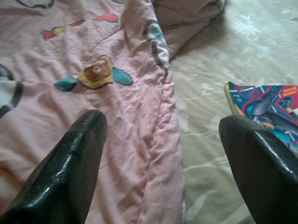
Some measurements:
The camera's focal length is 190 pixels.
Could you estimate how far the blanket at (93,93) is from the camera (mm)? 279 millimetres
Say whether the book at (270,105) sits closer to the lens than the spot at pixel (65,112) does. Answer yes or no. no
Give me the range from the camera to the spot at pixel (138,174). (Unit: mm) 222 millimetres
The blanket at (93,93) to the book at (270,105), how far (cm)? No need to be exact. 30 centimetres
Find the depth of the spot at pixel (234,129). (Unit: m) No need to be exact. 0.09 metres
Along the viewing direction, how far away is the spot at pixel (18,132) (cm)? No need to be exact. 22 centimetres
